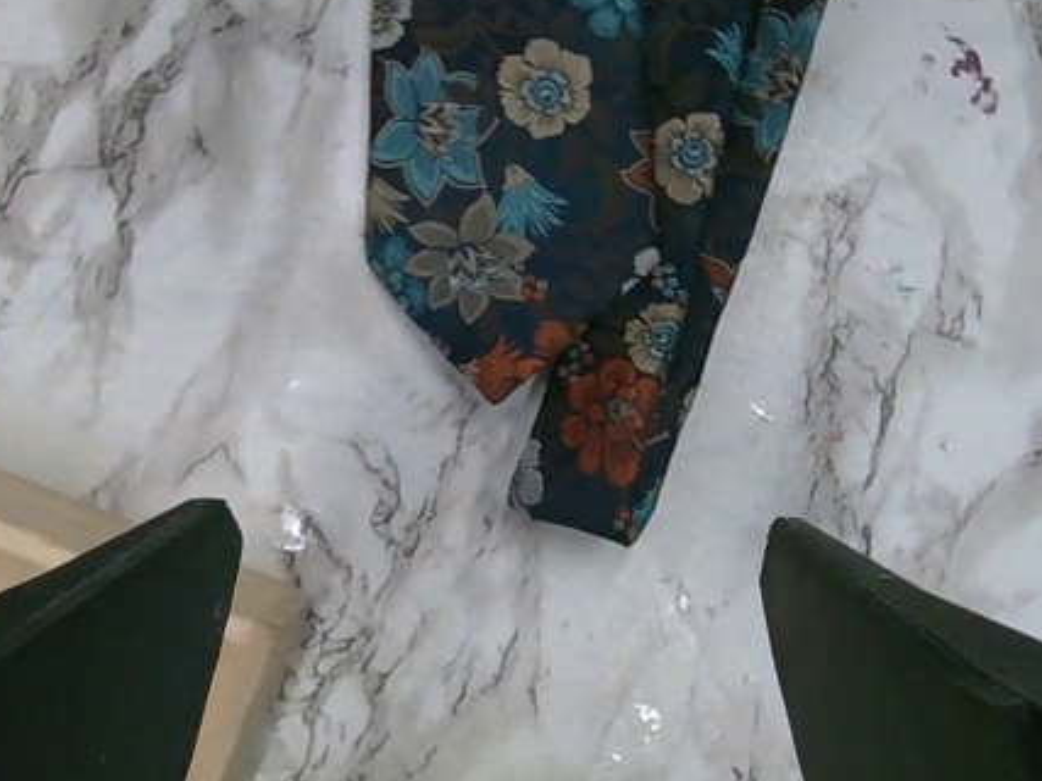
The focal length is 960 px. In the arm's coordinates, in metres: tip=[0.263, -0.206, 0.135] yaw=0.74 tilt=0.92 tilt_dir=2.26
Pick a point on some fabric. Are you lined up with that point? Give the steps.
Fabric: pixel (594, 59)
Spot straight below the gripper: (474, 510)
Offset right in the image ≈ 0.033 m
Offset up in the image ≈ 0.119 m
Image right, in the arm's axes = (cos(yaw), sin(yaw)) = (cos(0.74), sin(0.74)) = (0.738, 0.674)
Image up, in the arm's axes = (-sin(yaw), cos(yaw)) = (-0.674, 0.738)
Move = offset right × image right + offset up × image up = 0.033 × (0.738, 0.674) + 0.119 × (-0.674, 0.738) = (-0.056, 0.110) m
Target = tip + move = (0.263, -0.206) + (-0.056, 0.110) = (0.207, -0.096) m
Distance to move = √((-0.056)² + 0.110²) = 0.123 m
Lined up (within 0.02 m)? 0.123 ≥ 0.02, so no
